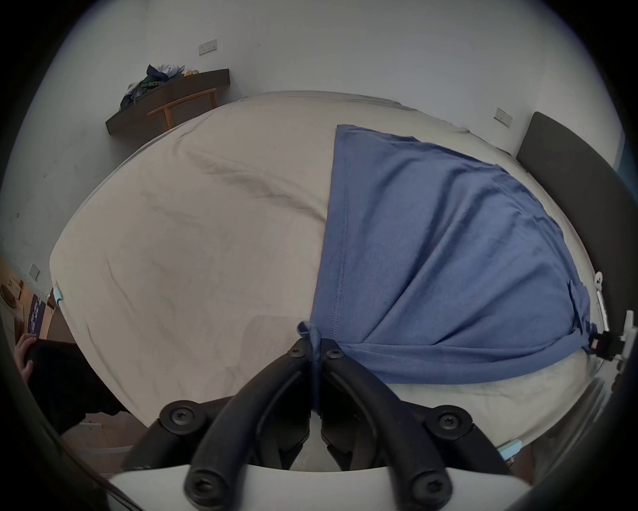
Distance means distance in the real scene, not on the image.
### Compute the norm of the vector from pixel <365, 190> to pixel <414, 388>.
around 20.6cm

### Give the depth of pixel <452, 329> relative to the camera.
around 12.2cm

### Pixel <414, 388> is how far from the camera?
around 11.0cm

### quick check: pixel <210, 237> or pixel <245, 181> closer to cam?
pixel <210, 237>

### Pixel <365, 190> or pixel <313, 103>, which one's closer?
pixel <365, 190>

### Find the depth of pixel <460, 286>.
around 14.1cm

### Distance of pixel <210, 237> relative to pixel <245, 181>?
around 10.4cm

